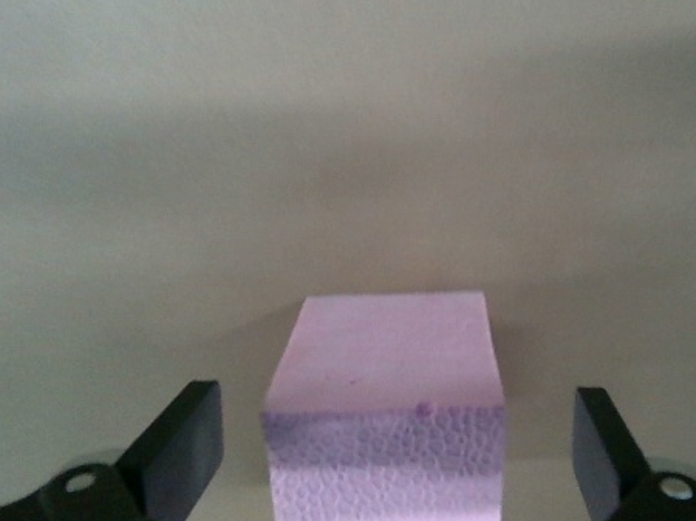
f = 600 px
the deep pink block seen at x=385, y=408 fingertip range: 0.022 metres
